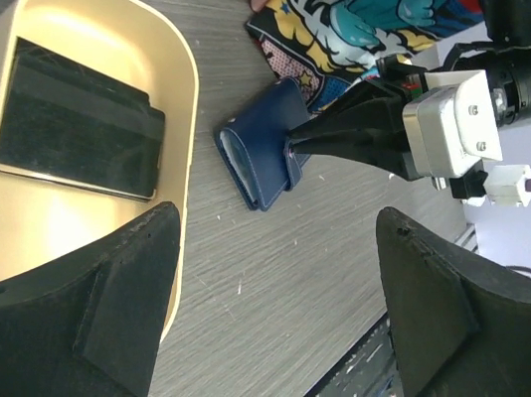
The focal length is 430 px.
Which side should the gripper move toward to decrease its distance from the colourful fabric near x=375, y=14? Right.
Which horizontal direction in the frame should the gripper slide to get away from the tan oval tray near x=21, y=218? Right.
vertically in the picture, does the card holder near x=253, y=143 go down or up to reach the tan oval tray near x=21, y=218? Down.
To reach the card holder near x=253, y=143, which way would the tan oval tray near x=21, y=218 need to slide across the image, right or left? Right.
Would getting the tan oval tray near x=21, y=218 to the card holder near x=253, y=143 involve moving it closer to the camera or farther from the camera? Farther.
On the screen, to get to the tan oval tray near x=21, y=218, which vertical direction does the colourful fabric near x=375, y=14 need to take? Down.
